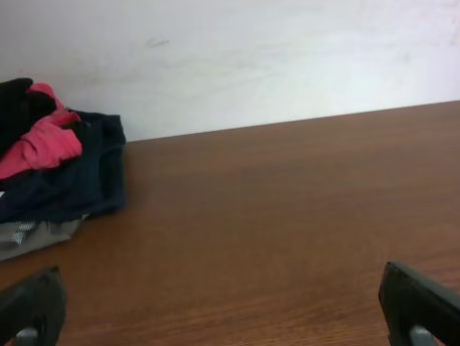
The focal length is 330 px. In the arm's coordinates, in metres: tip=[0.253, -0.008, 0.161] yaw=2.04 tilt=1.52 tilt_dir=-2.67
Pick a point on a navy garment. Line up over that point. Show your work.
Navy garment: at (77, 189)
Going straight down, the gripper lands: below the image
Gap right in the image ≈ -0.180 m
Gap up in the image ≈ 0.249 m
Image right, in the arm's axes = (cos(yaw), sin(yaw)) = (cos(2.04), sin(2.04)) = (-0.452, 0.892)
Image up, in the arm's axes = (-sin(yaw), cos(yaw)) = (-0.892, -0.452)
Move = gap right · image right + gap up · image up = -0.180 · (-0.452, 0.892) + 0.249 · (-0.892, -0.452) = (-0.141, -0.273) m
Goal = tip + move = (0.253, -0.008) + (-0.141, -0.273) = (0.112, -0.281) m
Distance to move = √((-0.141)² + (-0.273)²) = 0.307 m
Lined up already (within 0.02 m)? 0.307 ≥ 0.02, so no
